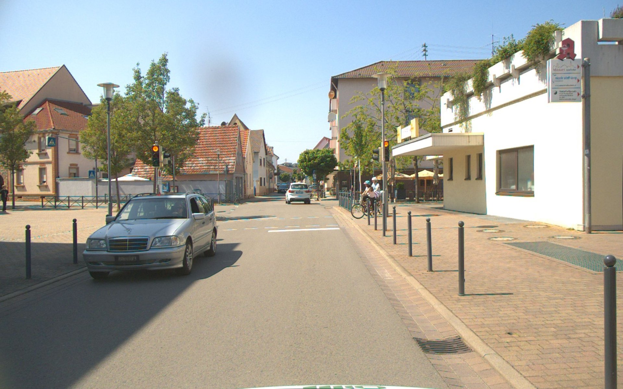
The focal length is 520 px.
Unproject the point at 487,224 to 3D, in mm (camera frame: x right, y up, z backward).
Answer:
(5305, -970, -16222)

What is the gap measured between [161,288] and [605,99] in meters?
12.2

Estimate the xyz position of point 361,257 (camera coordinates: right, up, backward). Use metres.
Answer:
(0.95, -1.33, -11.08)

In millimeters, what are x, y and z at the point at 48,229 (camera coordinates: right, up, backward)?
(-9869, -1347, -19264)

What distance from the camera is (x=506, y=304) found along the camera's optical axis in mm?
6570

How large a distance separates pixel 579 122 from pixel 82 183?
4905 centimetres

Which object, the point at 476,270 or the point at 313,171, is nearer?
the point at 476,270

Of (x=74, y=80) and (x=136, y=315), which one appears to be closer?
(x=136, y=315)

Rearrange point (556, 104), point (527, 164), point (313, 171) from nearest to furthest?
point (556, 104), point (527, 164), point (313, 171)

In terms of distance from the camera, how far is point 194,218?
10.2 metres

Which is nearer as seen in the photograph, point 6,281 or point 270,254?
point 6,281

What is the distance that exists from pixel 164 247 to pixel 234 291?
188cm

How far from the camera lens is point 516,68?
17.2 metres

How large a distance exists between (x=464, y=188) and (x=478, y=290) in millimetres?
16169

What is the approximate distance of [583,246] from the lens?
11019 mm

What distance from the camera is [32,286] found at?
835cm

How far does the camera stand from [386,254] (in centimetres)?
1136

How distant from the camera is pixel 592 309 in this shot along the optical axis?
611cm

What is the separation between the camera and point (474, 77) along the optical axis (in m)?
20.0

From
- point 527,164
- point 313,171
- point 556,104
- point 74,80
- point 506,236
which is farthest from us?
point 74,80

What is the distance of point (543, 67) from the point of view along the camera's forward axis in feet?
52.2

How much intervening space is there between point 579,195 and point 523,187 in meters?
3.40

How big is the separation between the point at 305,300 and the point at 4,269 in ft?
21.4
